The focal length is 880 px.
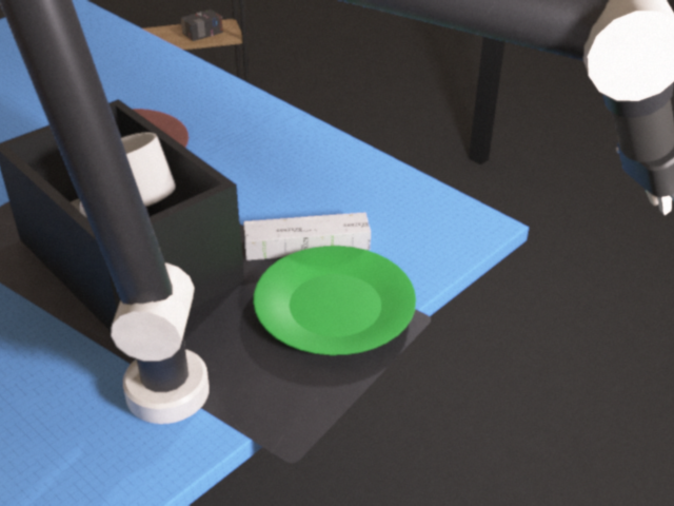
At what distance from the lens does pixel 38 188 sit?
1.173 meters

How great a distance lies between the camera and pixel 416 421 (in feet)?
7.201

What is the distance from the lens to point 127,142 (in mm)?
1250

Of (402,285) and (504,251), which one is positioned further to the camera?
(504,251)

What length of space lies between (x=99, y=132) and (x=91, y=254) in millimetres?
308

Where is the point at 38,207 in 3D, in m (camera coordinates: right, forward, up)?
(-0.406, 1.209, 0.062)

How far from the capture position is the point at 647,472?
2.076 metres

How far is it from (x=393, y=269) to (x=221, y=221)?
0.261 m

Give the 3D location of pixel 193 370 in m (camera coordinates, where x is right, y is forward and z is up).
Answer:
(-0.179, 1.101, -0.146)

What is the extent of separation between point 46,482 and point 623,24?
78.1 cm

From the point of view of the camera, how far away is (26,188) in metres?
1.213

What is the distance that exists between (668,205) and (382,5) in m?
0.372

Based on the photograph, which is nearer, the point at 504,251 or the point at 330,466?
the point at 504,251

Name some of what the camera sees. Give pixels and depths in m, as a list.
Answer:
- plate (335,299): 1.249 m
- box (304,234): 1.312 m

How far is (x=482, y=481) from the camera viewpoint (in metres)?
2.056

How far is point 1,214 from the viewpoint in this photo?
1.404 metres

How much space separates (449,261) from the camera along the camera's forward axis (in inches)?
52.05
